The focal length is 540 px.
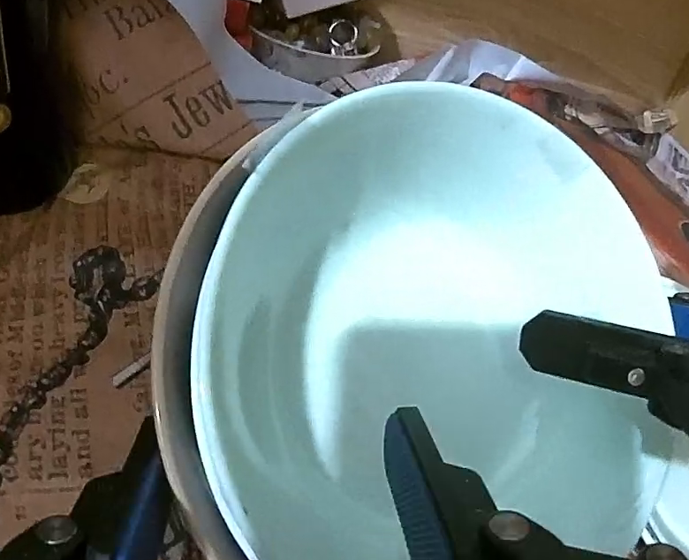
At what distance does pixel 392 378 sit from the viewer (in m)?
0.165

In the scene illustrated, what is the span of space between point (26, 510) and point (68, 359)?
6.3 centimetres

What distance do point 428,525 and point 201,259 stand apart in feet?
0.238

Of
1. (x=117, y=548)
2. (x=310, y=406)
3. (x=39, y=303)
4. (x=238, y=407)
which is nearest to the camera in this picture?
(x=117, y=548)

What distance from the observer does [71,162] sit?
0.837 feet

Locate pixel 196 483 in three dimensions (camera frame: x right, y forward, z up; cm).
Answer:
(-2.8, 9.7, -3.9)

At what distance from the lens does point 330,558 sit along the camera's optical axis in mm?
122

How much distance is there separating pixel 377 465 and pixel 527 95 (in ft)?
1.621

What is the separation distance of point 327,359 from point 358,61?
0.279 m

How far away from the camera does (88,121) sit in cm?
25.9

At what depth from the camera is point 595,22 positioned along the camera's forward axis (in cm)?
48.5

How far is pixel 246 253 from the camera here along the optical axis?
0.410 ft

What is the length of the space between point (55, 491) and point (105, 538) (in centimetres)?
9.2

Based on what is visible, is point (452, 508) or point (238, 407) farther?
point (238, 407)

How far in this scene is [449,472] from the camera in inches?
3.86

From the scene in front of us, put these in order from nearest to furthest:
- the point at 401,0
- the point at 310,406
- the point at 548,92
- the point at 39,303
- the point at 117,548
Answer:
the point at 117,548, the point at 310,406, the point at 39,303, the point at 401,0, the point at 548,92

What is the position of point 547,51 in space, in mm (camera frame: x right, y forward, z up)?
(217, 506, 236)

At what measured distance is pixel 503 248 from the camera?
0.585 feet

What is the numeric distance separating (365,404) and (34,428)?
0.368 ft

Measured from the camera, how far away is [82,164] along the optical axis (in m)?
0.266

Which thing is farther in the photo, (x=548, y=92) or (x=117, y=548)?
(x=548, y=92)

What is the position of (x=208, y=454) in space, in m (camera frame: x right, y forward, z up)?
(-0.025, 0.095, -0.033)

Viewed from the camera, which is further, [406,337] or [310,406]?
[406,337]
